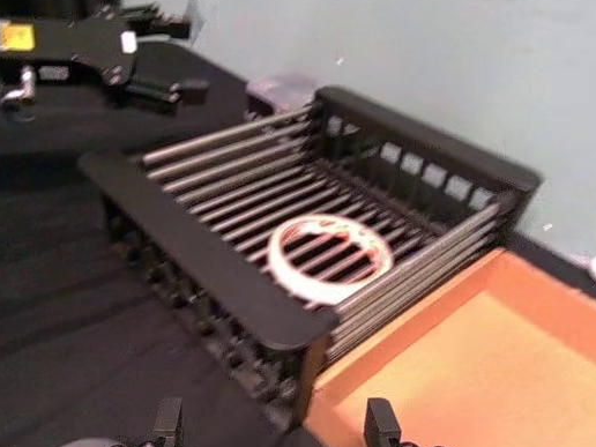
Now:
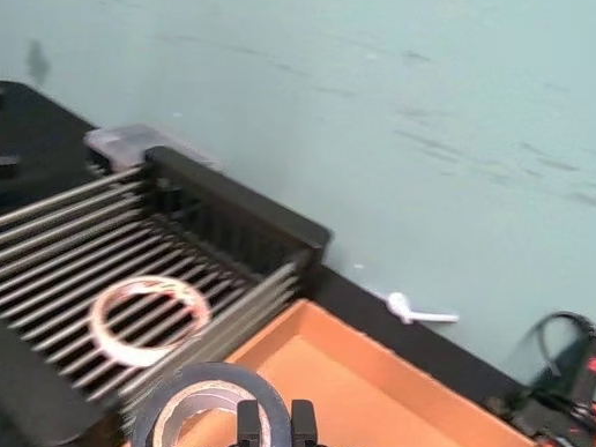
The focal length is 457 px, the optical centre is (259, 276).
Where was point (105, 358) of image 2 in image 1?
[282, 292]
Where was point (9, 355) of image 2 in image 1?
[222, 261]
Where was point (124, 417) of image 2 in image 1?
[333, 339]
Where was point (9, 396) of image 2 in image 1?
[229, 298]
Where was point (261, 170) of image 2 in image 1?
[436, 116]
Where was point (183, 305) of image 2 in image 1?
[358, 248]
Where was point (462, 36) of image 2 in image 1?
out of view
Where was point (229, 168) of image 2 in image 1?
hidden
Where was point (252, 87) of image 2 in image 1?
[438, 20]
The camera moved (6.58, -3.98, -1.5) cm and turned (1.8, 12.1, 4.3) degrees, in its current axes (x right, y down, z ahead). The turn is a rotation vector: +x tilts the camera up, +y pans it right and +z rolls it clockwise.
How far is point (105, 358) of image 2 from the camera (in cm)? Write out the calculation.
Same point in image 1: (282, 292)
Lens distortion: small
Corrected for the turn = (282, 292) rotated by (-1.8, -12.1, -4.3) degrees = (187, 309)
Disparity in x = 187 − 105 = 82 px
Pixels from centre = 187 − 259 = -72 px
Depth = (focal length × move right − pixels from centre × move ahead) ÷ disparity = (457 × 6.58 − (-72) × (-1.5)) ÷ 82 = (3007.06 − 108) ÷ 82 = 2899.06 ÷ 82 = 35.4 cm
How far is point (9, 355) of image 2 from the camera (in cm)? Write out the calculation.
Same point in image 1: (222, 261)
Lens distortion: small
Corrected for the turn = (222, 261) rotated by (-1.8, -12.1, -4.3) degrees = (121, 282)
Disparity in x = 121 − 9 = 112 px
Pixels from centre = 121 − 259 = -138 px
Depth = (focal length × move right − pixels from centre × move ahead) ÷ disparity = (457 × 6.58 − (-138) × (-1.5)) ÷ 112 = (3007.06 − 207) ÷ 112 = 2800.06 ÷ 112 = 25.0 cm
